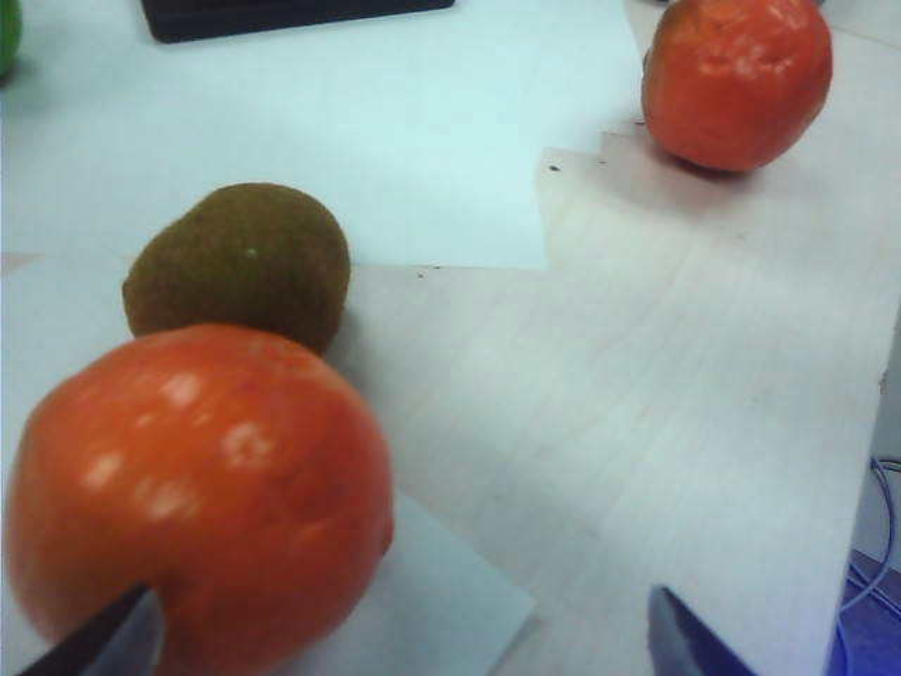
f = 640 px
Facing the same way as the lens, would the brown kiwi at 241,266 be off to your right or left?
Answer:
Left.
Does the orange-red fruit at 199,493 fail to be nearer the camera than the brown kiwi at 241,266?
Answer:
No.
